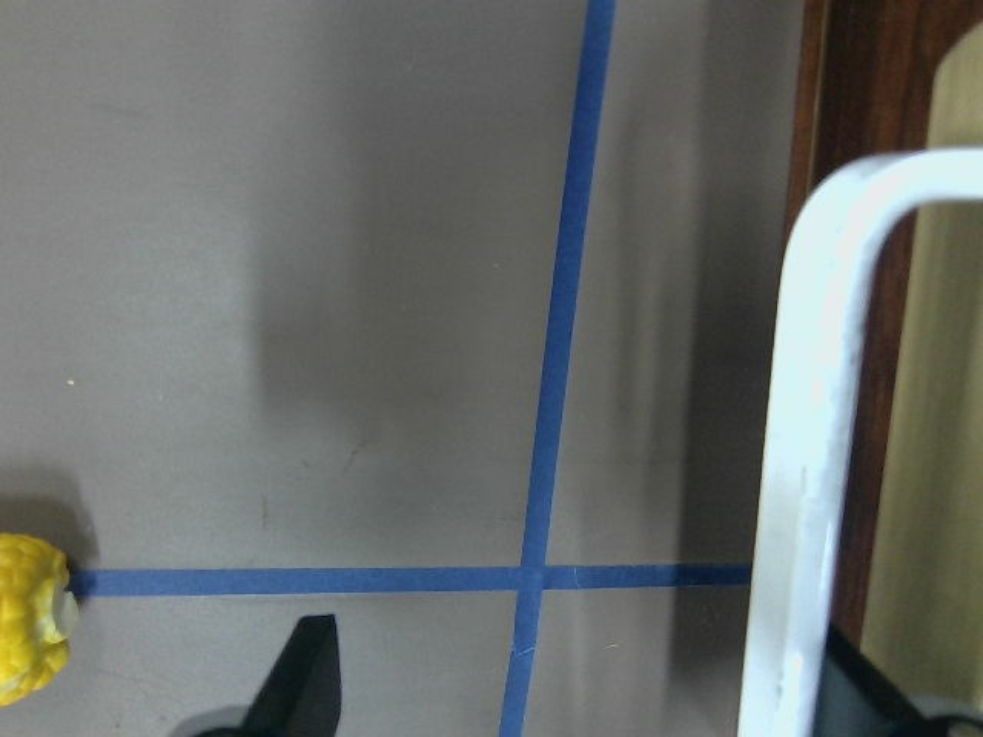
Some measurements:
Q: Sweeping a sheet leftward across the whole view, which ends up covered first: the corn or the white bent-bar handle?
A: the white bent-bar handle
Q: Which should a helper touch first if told to work through the objects from left to right in this photo, the white bent-bar handle or the corn?
A: the corn
